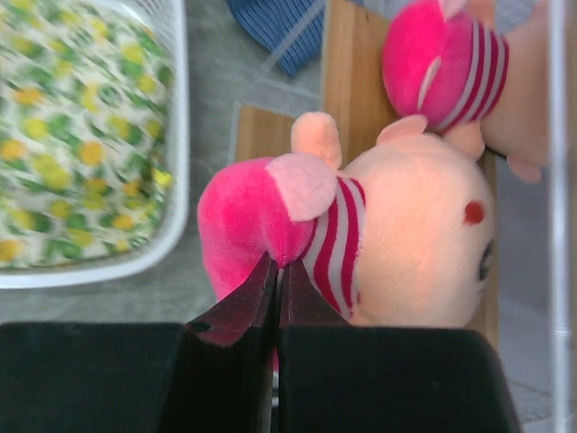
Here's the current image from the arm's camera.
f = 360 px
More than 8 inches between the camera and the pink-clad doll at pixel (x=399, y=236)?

No.

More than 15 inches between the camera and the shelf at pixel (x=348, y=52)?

No.

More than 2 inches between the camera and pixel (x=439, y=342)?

No.

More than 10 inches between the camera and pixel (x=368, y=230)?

No.

